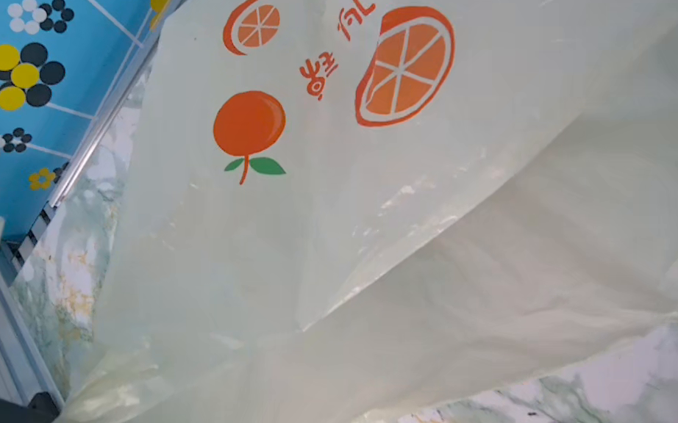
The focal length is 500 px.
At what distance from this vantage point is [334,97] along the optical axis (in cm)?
25.4

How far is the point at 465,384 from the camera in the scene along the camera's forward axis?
1.024 feet

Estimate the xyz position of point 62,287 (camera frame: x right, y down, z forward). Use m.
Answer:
(-0.294, 0.076, 0.506)

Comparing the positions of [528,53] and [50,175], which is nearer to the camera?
[528,53]

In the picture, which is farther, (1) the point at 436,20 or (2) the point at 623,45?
(1) the point at 436,20

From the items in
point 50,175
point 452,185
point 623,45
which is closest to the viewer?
point 623,45

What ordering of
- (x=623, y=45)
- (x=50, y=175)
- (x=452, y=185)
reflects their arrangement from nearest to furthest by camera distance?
(x=623, y=45) < (x=452, y=185) < (x=50, y=175)

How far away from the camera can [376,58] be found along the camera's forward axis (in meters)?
0.227

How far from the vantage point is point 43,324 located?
20.08 inches

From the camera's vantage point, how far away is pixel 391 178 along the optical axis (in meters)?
0.205

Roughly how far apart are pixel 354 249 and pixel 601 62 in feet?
0.357

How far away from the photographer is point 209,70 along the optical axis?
0.305 metres

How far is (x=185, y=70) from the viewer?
315 millimetres

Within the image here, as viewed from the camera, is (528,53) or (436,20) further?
(436,20)

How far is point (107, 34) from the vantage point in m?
0.541

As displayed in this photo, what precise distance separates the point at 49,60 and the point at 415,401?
49.2 centimetres

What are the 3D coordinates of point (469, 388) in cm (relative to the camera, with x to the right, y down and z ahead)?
(7.7, 9.9, 31.3)

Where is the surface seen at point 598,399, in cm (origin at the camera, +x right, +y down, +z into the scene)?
(14.8, 10.1, 30.8)

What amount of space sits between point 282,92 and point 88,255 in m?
0.334

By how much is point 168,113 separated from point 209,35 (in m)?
0.057

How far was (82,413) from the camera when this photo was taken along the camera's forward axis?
0.172m

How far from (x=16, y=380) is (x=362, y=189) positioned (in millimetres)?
496

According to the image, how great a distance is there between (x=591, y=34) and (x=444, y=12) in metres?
0.060
